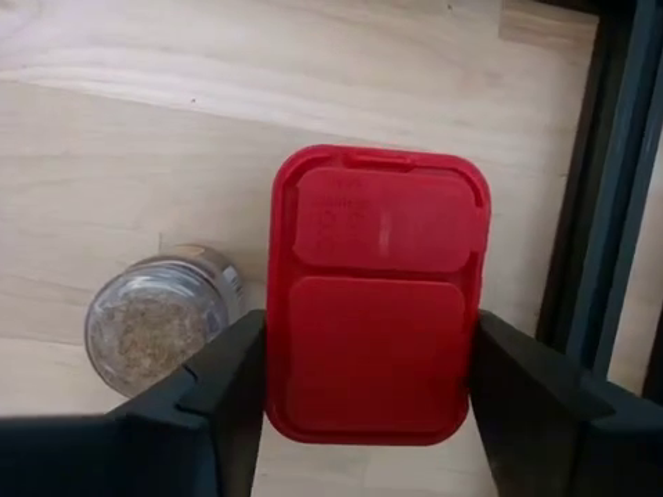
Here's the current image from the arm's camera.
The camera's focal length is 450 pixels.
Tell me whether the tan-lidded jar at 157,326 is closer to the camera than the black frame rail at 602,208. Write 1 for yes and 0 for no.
1
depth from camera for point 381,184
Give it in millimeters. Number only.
92
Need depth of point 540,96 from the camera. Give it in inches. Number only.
6.9
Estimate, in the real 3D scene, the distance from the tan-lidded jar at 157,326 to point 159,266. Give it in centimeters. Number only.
1.7
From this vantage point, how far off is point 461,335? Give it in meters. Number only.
0.096
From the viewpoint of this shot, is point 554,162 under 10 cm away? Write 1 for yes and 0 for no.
0
